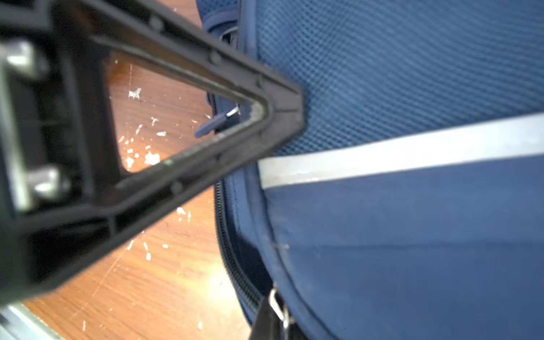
The spot at pixel (205, 268) vs the spot at pixel (386, 5): how much deeper into the scene is the first, in inches?
about 5.0 in
What's the as-the-crow-flies distance from the spot at pixel (386, 5) to the spot at pixel (532, 259), in inches?
about 2.9 in
The spot at pixel (532, 259) closer than 4 in to the lens? True or false?
true
Please report the distance between the lens and the spot at pixel (367, 69). [inches]
about 2.9 in
